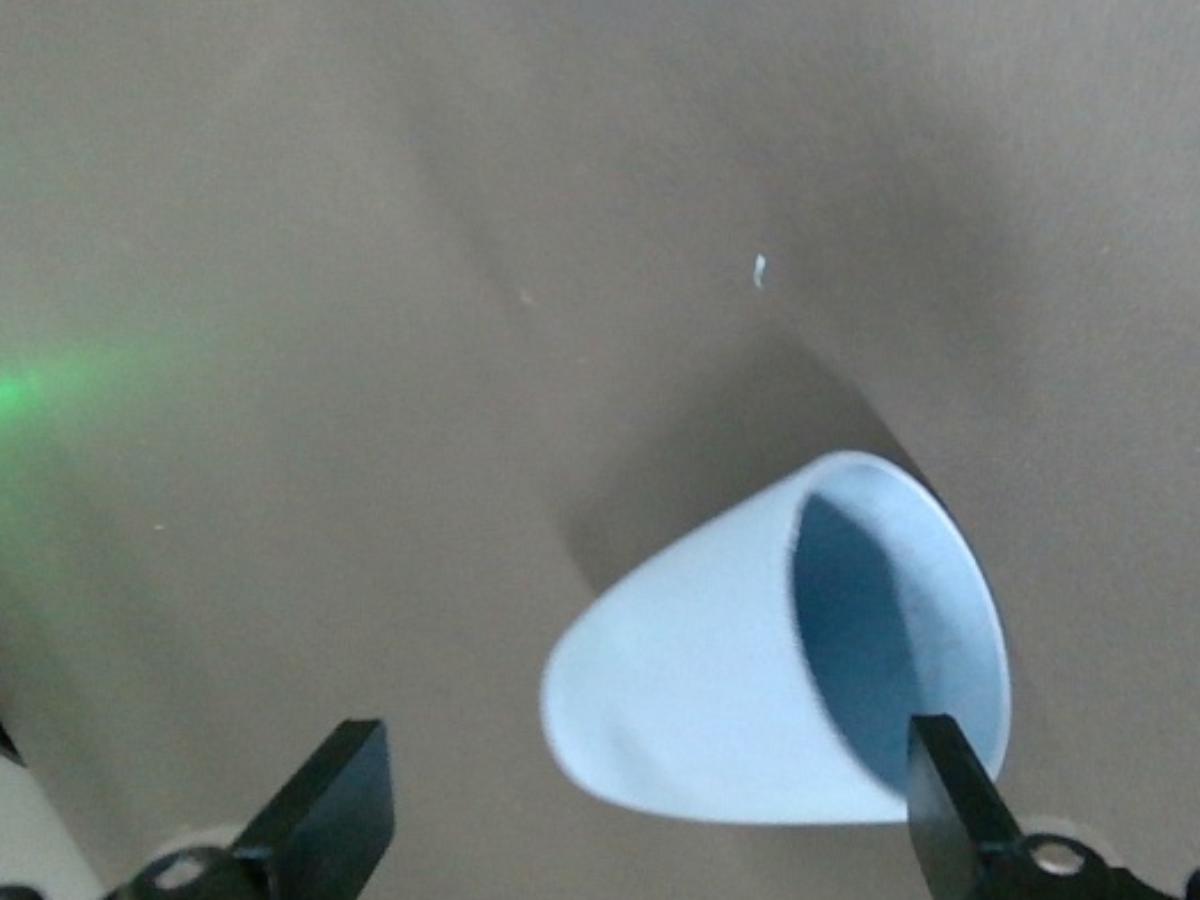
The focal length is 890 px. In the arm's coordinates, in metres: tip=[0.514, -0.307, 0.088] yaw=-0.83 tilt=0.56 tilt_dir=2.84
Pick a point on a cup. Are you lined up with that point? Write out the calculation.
Cup: at (743, 681)
Going straight down, the gripper lands at: (719, 694)
Gap right in the picture ≈ 0.007 m
Gap up in the picture ≈ 0.006 m
Picture right, in the arm's axes = (cos(yaw), sin(yaw)) = (cos(-0.83), sin(-0.83)) = (0.675, -0.738)
Picture up, in the arm's axes = (-sin(yaw), cos(yaw)) = (0.738, 0.675)
Move = gap right * picture right + gap up * picture up = 0.007 * (0.675, -0.738) + 0.006 * (0.738, 0.675) = (0.009, -0.001) m
Target = tip + move = (0.514, -0.307) + (0.009, -0.001) = (0.523, -0.308) m
Distance to move = sqrt(0.009^2 + (-0.001)^2) = 0.009 m
Lined up (within 0.02 m)? 0.009 < 0.02, so yes
